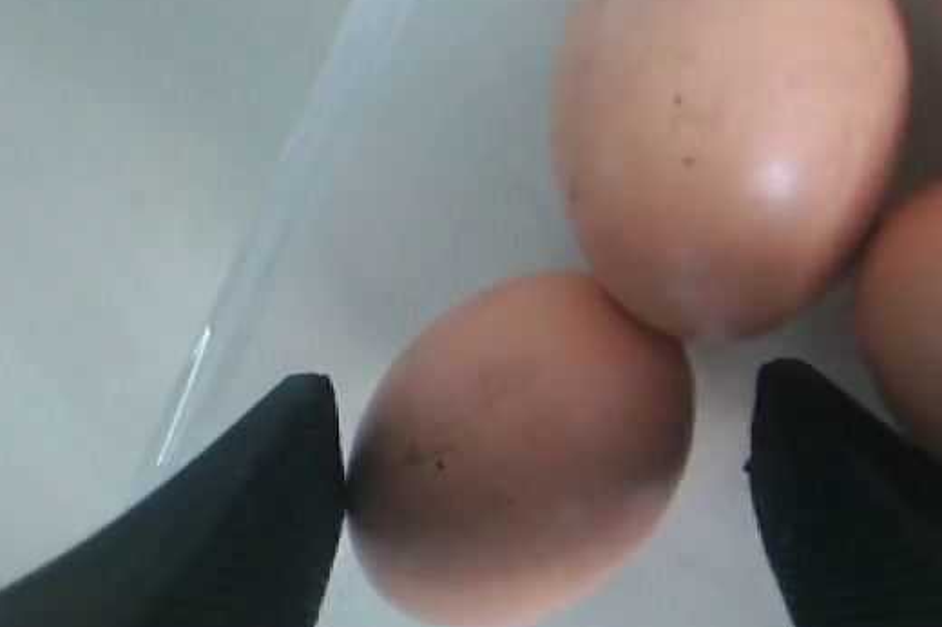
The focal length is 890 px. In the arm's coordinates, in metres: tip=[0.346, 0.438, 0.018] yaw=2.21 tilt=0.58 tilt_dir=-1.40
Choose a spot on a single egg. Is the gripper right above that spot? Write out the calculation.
Single egg: pixel (517, 455)
Spot straight below the gripper: (545, 434)
Error right in the picture: about 0.006 m (measured in the arm's xy plane; from this camera angle, the point appears left of the landing spot)
Error up in the picture: about 0.004 m
Picture right, in the arm's axes = (cos(yaw), sin(yaw)) = (cos(2.21), sin(2.21)) = (-0.597, 0.803)
Picture up, in the arm's axes = (-sin(yaw), cos(yaw)) = (-0.803, -0.597)
Move = error right * picture right + error up * picture up = 0.006 * (-0.597, 0.803) + 0.004 * (-0.803, -0.597) = (-0.007, 0.002) m
New position = tip + move = (0.346, 0.438) + (-0.007, 0.002) = (0.339, 0.440) m
Distance to move = sqrt((-0.007)^2 + 0.002^2) = 0.007 m
Lined up (within 0.02 m)? 0.007 < 0.02, so yes
